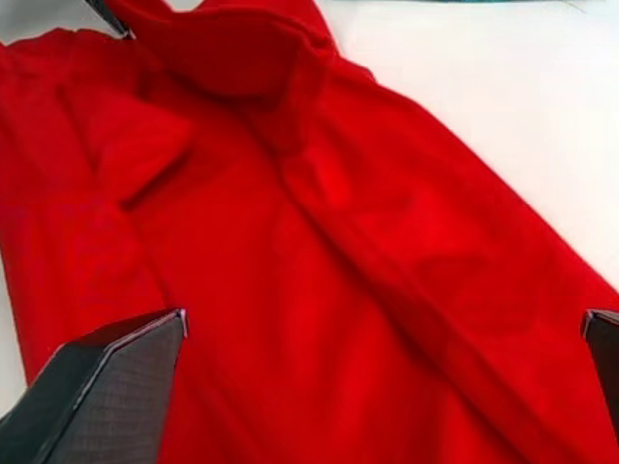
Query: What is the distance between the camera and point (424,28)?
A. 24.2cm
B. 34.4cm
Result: B
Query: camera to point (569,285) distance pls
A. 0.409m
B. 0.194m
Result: B
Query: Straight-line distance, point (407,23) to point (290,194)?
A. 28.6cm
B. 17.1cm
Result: B
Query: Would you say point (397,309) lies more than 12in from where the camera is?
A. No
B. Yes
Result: A
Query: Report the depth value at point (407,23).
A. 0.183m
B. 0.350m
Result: B
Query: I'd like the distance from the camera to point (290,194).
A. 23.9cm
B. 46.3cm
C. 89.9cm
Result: A
